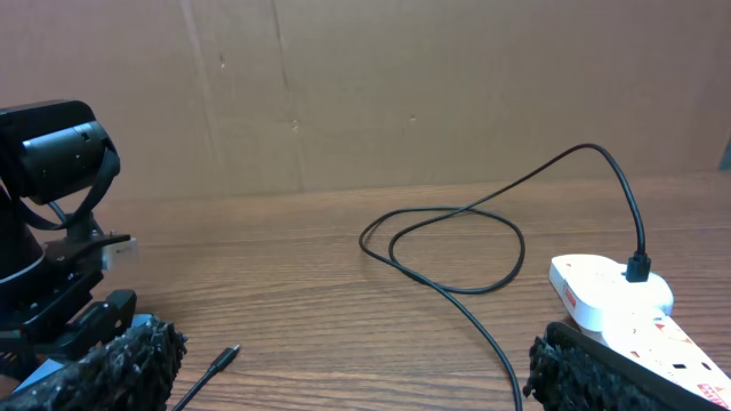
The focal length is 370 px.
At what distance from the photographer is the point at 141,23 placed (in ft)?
1.852

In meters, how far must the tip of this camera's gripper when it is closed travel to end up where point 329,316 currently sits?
0.284

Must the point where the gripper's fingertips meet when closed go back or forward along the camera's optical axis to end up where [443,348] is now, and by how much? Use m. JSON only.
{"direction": "forward", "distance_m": 0.222}

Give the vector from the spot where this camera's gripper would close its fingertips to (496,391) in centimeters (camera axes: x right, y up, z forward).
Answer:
(10.1, -10.6, 18.2)

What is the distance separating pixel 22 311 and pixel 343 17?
491 millimetres

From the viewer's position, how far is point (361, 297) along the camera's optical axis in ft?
1.268

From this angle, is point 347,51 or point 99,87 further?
point 99,87

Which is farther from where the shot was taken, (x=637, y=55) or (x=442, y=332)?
(x=637, y=55)

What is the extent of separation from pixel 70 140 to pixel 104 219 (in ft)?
1.428

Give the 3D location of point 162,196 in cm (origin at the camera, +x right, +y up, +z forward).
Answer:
(-37.4, 1.4, 69.2)

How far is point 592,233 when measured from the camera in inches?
17.66

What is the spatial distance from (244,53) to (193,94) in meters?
0.114

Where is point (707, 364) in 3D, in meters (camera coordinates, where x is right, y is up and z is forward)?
(0.238, -0.110, 0.253)

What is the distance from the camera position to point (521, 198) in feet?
1.806

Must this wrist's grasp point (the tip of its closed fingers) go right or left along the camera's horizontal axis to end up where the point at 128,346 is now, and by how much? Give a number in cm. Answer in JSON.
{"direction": "left", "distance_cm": 4.7}

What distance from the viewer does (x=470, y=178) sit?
61.7 centimetres

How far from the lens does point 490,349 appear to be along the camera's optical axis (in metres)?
0.311

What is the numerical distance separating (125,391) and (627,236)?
513 mm

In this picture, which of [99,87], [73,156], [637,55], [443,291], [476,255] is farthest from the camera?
[99,87]

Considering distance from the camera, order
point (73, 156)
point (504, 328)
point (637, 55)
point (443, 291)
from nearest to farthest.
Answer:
point (73, 156) < point (504, 328) < point (443, 291) < point (637, 55)

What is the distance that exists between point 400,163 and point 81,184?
0.441 meters

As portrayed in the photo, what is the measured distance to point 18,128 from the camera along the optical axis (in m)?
0.247

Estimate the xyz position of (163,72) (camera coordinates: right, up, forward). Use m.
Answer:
(-0.320, 0.213, 0.593)

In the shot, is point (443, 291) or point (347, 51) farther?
point (347, 51)

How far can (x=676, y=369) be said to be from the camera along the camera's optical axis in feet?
0.825

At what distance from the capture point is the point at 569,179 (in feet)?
1.937

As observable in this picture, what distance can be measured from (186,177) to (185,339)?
0.390 m
